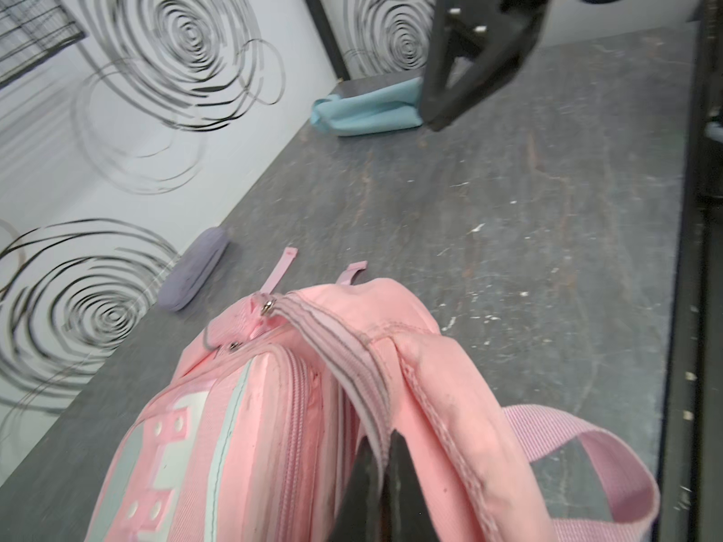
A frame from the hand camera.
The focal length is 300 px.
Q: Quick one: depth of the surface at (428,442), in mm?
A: About 99 millimetres.
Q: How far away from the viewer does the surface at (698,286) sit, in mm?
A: About 237 millimetres.
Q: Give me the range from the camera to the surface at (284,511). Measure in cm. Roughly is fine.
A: About 14 centimetres.
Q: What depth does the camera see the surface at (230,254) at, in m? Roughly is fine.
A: About 0.56 metres.
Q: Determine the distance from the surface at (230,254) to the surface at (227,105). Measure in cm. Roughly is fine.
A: About 32 centimetres.
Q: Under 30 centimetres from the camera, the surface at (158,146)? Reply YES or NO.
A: NO.
